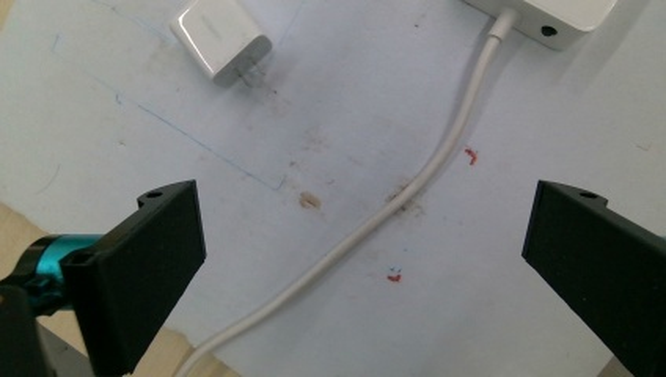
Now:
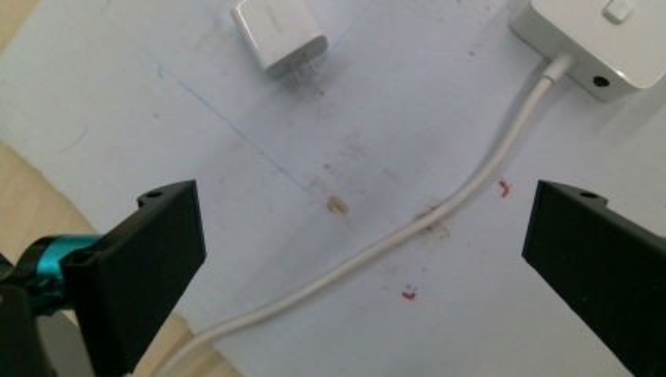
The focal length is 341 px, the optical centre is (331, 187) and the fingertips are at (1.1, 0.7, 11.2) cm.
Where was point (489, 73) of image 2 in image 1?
[437, 42]
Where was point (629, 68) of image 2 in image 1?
[571, 12]
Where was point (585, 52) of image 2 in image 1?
[525, 4]
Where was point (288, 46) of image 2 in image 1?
[230, 51]
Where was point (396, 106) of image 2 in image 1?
[350, 91]
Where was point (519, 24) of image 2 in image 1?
out of view
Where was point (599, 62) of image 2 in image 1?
[541, 11]
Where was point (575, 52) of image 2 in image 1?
[517, 6]
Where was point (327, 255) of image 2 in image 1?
[307, 250]
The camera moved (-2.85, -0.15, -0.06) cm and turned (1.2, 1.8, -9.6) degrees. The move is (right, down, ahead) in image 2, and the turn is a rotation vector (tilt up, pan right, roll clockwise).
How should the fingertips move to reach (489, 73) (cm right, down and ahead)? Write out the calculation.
Same point in image 1: (437, 42)
Lens distortion: small
Corrected for the turn = (437, 42) rotated by (-1.2, -1.8, 9.6) degrees = (446, 70)
Shift in x = 446 - 489 = -43 px
Pixels from centre = 446 - 331 = 115 px
Depth = (focal length × move right - pixels from centre × move ahead) / shift = (341 × (-2.85) - 115 × (-0.06)) / (-43) = (-971.85 - (-6.9)) / (-43) = -964.95 / (-43) = 22.4 cm
Right of the camera ≈ 10.5 cm
Down from the camera ≈ -7.6 cm
Offset = (right, down, depth) - fingertips = (10.5, -7.6, 22.4) - (1.1, 0.7, 11.2) = (9.4, -8.3, 11.2) cm
Would the fingertips close on that exact spot? no
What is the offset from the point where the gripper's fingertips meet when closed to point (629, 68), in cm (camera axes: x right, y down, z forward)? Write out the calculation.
Same point in image 1: (571, 12)
Lens distortion: small
Corrected for the turn = (571, 12) rotated by (-1.2, -1.8, 9.6) degrees = (577, 65)
Shift in x = 577 - 629 = -52 px
Pixels from centre = 577 - 331 = 246 px
Depth = (focal length × move right - pixels from centre × move ahead) / shift = (341 × (-2.85) - 246 × (-0.06)) / (-52) = (-971.85 - (-14.76)) / (-52) = -957.09 / (-52) = 18.4 cm
Right of the camera = (x - centre x) × depth / focal length = (629 - 331) × 18.4 / 341 = 16.1 cm
Down from the camera = (y - centre y) × depth / focal length = (68 - 187) × 18.4 / 341 = -6.4 cm
Offset = (right, down, depth) - fingertips = (16.1, -6.4, 18.4) - (1.1, 0.7, 11.2) = (15.0, -7.1, 7.2) cm
Would the fingertips close on that exact spot? no
